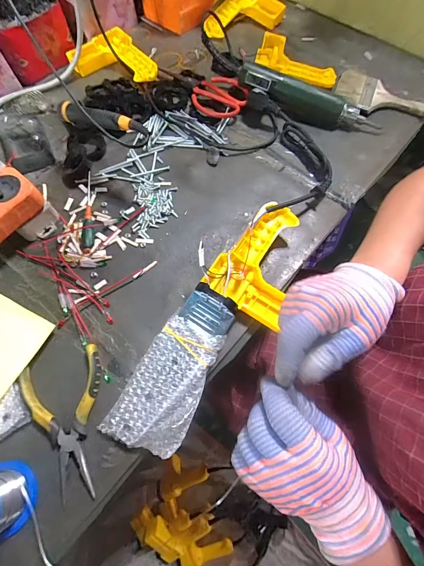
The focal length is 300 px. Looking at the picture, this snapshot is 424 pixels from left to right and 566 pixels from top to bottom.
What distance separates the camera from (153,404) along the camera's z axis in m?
0.321

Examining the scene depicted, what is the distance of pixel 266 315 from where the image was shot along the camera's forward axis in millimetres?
379

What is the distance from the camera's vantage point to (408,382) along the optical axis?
250 millimetres

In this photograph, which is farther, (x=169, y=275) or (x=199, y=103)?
(x=199, y=103)

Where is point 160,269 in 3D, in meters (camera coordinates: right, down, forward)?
(-0.070, -0.018, 0.400)

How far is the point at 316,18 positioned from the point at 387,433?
32.67 inches

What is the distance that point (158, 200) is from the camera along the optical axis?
17.37 inches

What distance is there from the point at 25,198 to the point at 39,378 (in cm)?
21.9

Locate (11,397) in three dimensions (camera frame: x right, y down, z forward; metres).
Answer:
(-0.220, 0.125, 0.324)

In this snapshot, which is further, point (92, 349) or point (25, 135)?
point (25, 135)

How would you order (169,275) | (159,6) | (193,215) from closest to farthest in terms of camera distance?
(169,275)
(193,215)
(159,6)

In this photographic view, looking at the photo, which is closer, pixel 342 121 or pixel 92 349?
pixel 92 349

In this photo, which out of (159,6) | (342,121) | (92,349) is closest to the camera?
(92,349)

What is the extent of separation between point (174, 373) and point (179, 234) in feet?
0.639

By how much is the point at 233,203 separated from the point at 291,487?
354 millimetres

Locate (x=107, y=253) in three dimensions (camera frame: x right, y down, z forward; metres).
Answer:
(-0.143, -0.040, 0.406)

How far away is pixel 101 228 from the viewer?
423 millimetres

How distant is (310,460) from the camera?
0.707ft

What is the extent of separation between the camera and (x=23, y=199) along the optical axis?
14.40 inches

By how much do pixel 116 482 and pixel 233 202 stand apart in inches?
15.05

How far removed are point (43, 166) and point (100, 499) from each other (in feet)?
1.514

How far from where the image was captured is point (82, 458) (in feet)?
1.025

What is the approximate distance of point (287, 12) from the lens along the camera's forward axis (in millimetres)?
643
